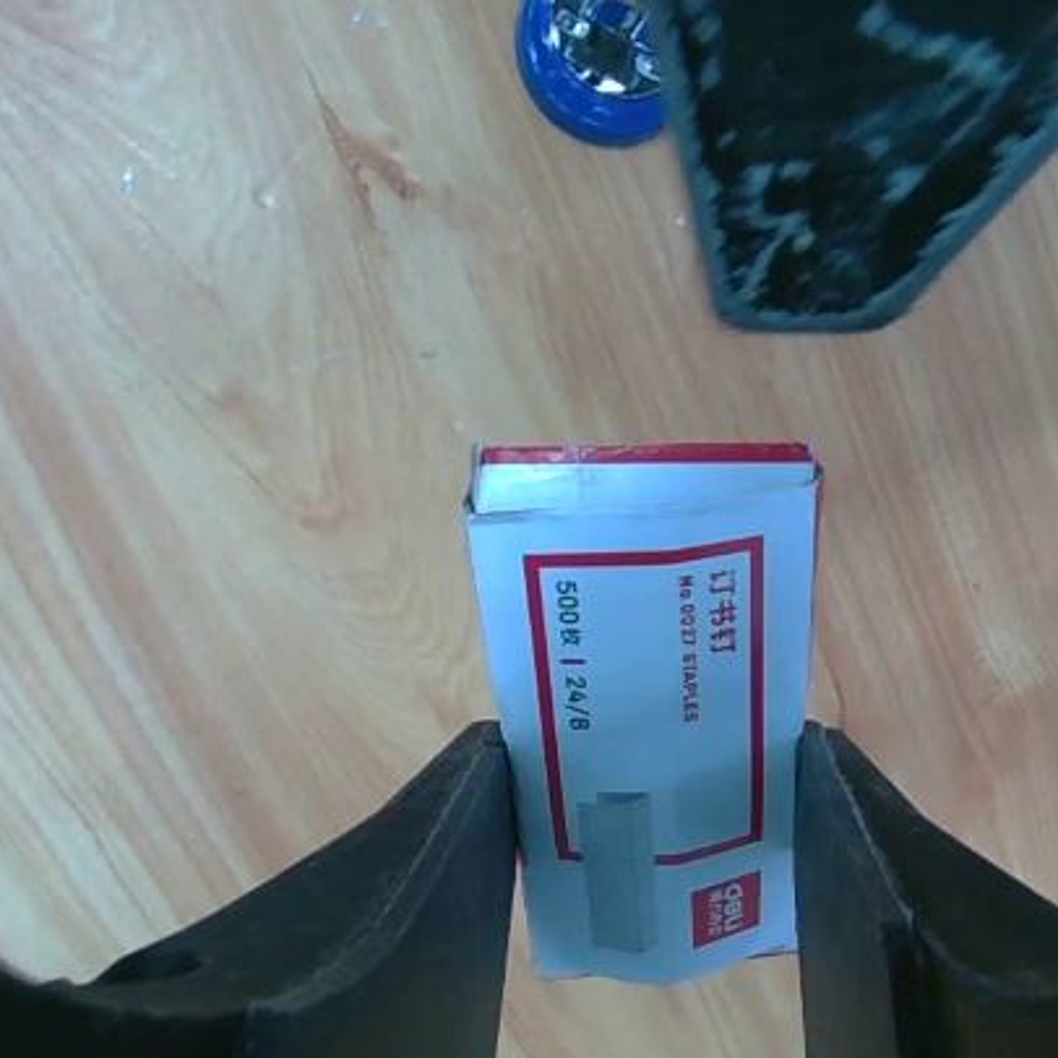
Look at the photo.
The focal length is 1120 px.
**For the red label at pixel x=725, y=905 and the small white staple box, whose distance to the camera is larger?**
The red label.

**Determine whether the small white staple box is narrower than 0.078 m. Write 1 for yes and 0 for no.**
1

